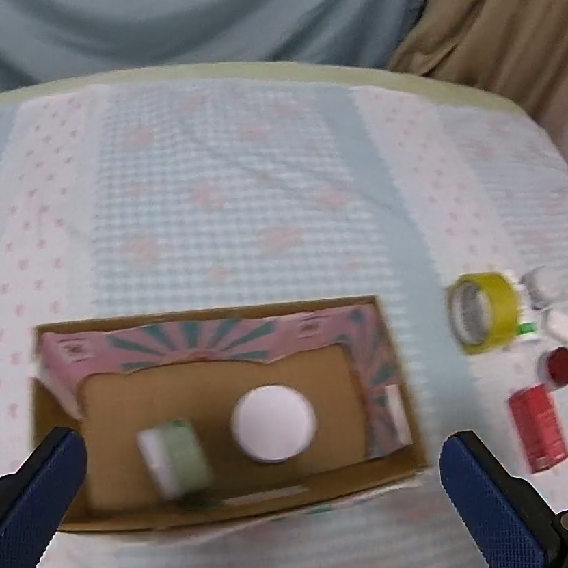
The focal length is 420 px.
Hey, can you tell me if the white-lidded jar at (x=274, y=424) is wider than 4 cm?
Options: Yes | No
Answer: Yes
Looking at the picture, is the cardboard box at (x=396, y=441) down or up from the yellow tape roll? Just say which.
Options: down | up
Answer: down
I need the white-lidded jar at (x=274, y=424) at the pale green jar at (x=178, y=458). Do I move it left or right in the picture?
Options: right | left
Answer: left
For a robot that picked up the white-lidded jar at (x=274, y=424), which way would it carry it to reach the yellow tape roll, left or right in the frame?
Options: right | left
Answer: right
